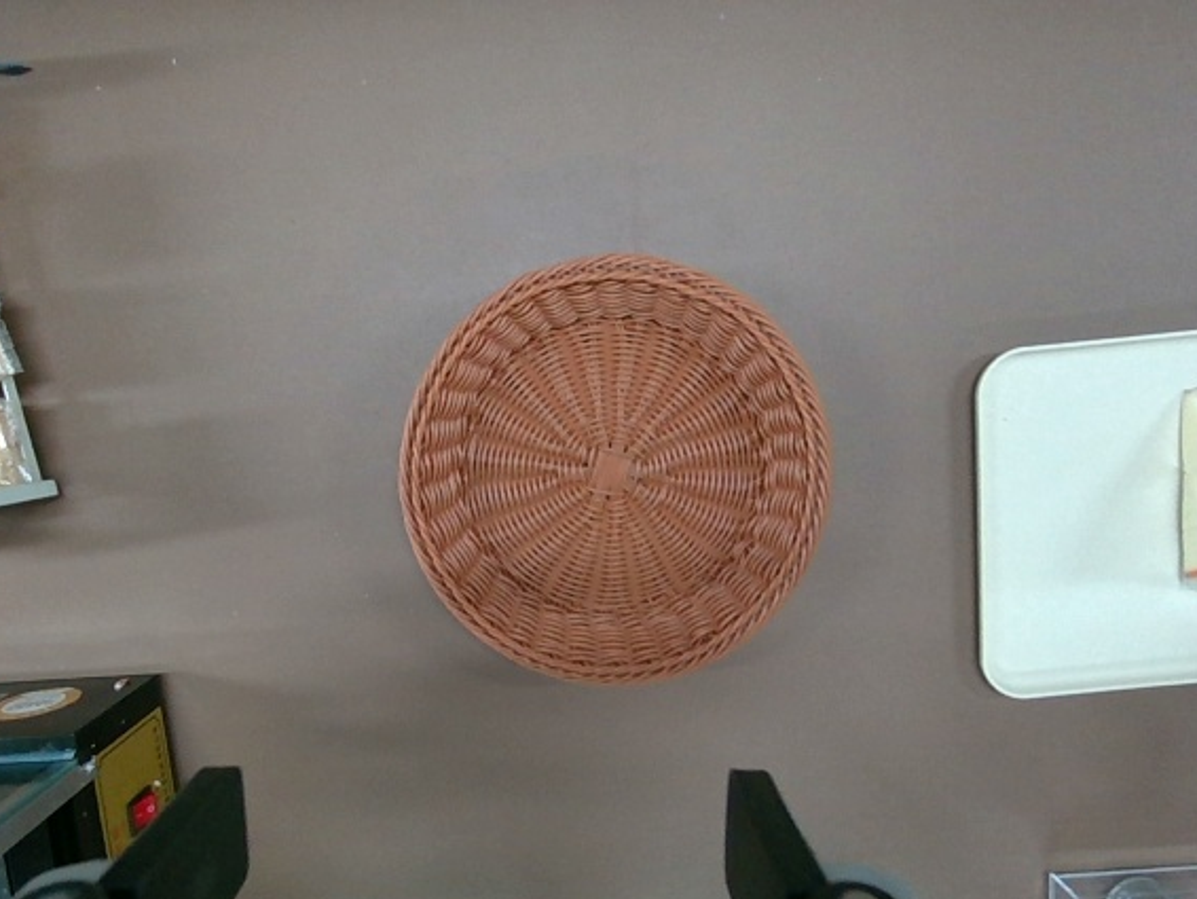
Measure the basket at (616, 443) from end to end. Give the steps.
Actual size ≈ 28.9 cm
Edges: (400, 469), (827, 469)
Size in the image = 827 - 400 = 427 px
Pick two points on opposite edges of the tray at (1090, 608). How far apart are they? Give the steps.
Actual size ≈ 26.5 cm
Edges: (1099, 341), (1104, 690)
Size in the image = sqrt((1104 - 1099)^2 + (690 - 341)^2) = 349 px
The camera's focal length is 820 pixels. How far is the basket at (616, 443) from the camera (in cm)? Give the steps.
Distance from the camera = focal length * actual size / size in the image = 820 * 28.9 / 427 = 55.5 cm
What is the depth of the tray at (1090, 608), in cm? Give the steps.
Distance from the camera = focal length * actual size / size in the image = 820 * 26.5 / 349 = 62.3 cm
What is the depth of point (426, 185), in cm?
58.4
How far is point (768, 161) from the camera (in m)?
0.576
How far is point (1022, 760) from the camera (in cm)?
64.1
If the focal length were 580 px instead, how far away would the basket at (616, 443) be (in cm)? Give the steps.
Distance from the camera = focal length * actual size / size in the image = 580 * 28.9 / 427 = 39.3 cm
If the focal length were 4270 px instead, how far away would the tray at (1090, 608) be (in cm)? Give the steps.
Distance from the camera = focal length * actual size / size in the image = 4270 * 26.5 / 349 = 324.2 cm
